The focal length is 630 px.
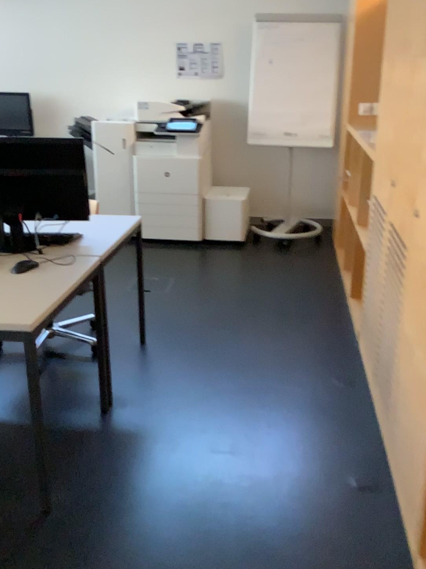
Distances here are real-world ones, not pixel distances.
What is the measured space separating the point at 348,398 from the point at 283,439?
48 cm

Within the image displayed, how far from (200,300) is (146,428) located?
5.02 ft

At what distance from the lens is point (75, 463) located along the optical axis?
252 centimetres

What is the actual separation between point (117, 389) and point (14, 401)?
47 centimetres

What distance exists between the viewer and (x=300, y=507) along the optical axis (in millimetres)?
2273

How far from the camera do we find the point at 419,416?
6.62 ft

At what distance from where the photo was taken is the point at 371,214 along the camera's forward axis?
10.8 ft

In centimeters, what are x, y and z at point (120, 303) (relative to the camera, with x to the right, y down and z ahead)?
(-61, 12, 417)

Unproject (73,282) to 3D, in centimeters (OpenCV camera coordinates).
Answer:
(-52, -1, 237)

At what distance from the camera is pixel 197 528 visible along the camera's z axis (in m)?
2.19

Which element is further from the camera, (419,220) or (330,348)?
(330,348)

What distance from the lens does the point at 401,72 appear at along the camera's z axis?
8.52 feet

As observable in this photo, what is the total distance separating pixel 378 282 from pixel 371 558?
1.38m

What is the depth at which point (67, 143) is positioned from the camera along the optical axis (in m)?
2.74

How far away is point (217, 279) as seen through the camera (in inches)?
181

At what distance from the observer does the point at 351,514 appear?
2.24 metres

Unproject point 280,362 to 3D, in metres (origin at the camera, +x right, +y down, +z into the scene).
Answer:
(0.36, 0.41, 3.34)

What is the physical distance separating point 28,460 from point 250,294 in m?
2.13

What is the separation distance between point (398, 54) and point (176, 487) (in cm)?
202
